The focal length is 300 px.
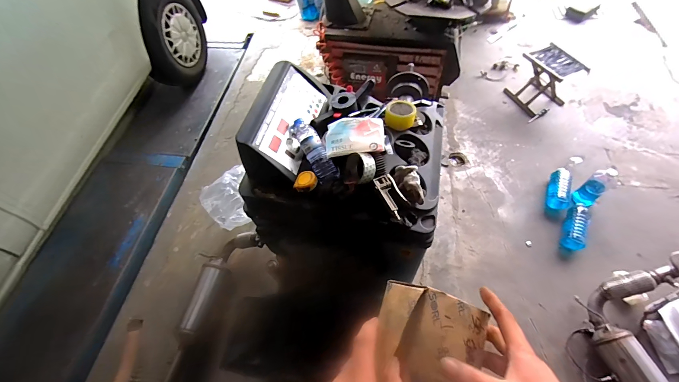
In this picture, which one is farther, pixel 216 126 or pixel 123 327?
pixel 216 126

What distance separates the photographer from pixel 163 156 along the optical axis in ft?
6.509

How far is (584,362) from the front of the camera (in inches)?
44.65

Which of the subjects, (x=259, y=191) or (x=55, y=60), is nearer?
(x=259, y=191)

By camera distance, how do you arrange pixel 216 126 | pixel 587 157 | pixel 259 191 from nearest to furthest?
pixel 259 191
pixel 587 157
pixel 216 126

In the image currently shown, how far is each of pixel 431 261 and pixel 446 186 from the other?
0.430 metres

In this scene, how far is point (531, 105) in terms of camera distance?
76.31 inches

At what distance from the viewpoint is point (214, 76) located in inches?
97.22

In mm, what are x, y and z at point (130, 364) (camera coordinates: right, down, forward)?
(-823, 686, 1179)

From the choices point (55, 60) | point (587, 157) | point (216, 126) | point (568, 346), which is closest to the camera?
point (568, 346)

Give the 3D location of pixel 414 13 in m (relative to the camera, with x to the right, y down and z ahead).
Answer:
(0.399, -0.942, 1.583)

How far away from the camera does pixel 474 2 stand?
62.20 inches

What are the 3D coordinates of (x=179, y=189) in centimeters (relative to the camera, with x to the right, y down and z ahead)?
(-95.4, -0.6, 178.1)

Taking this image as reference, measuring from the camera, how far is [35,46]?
53.15 inches

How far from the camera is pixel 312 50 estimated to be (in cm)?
250.2

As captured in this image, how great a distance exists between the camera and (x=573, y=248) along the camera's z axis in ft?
4.438

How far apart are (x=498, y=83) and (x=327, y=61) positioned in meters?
1.217

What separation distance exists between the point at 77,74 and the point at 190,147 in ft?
2.235

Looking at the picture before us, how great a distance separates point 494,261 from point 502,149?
0.712 m

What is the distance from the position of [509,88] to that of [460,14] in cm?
73.3

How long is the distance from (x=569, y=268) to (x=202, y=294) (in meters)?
1.702

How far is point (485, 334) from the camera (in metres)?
0.372
